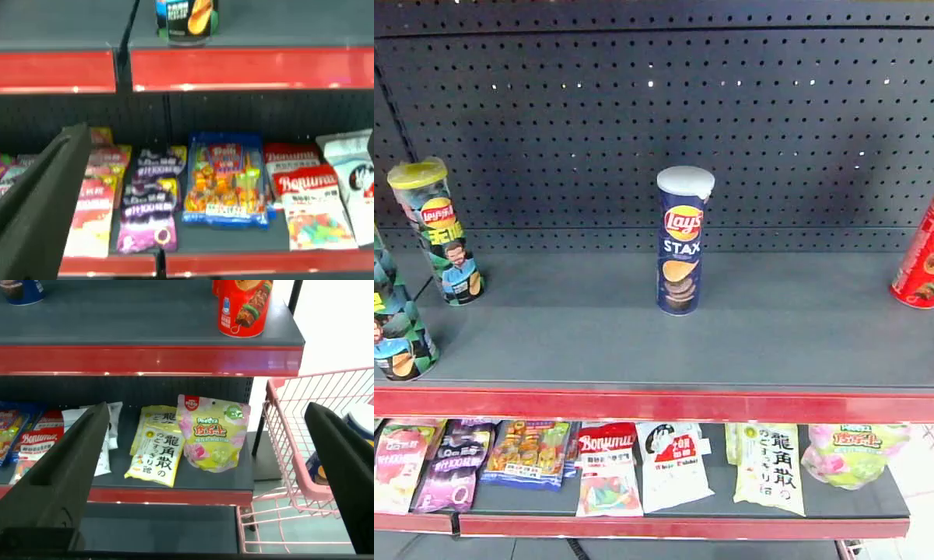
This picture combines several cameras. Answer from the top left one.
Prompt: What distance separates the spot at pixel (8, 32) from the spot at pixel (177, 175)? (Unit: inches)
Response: 17.0 inches

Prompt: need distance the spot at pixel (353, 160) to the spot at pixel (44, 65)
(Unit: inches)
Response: 23.7 inches

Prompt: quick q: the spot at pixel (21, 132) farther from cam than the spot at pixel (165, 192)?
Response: Yep

